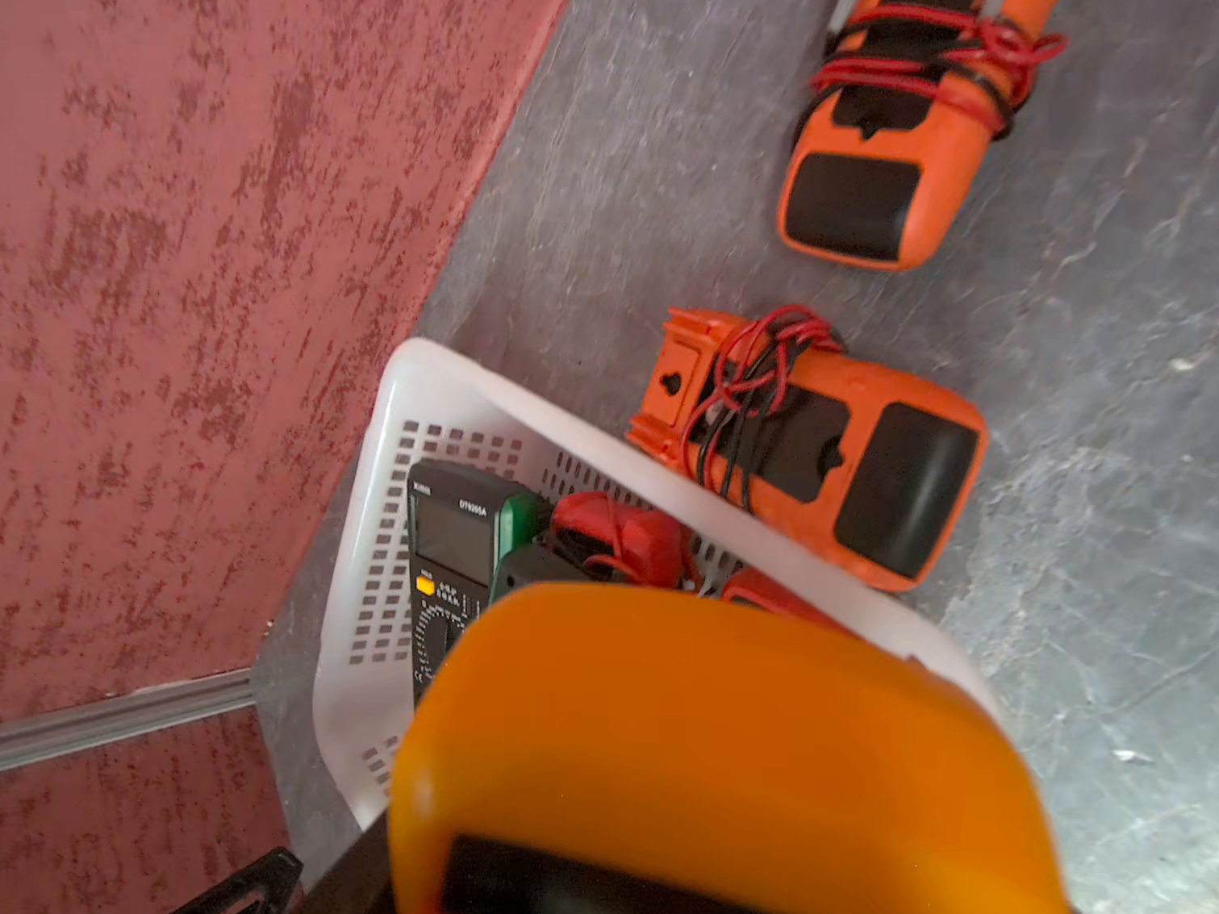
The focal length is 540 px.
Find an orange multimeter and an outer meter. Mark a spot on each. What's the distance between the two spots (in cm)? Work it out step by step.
Orange multimeter: at (924, 83), depth ≈ 20.6 cm
Outer meter: at (477, 513), depth ≈ 29.6 cm
Offset across the image ≈ 25.8 cm
Depth offset = 29.6 - 20.6 = 9.0 cm
Total distance = sqrt(offset across the image^2 + depth offset^2) = sqrt(25.8^2 + 9.0^2) = 27.3 cm
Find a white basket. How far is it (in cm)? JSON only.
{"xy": [445, 412], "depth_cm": 34.3}
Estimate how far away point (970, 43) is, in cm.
20.3
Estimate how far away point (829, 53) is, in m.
0.243
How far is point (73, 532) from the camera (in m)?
0.476
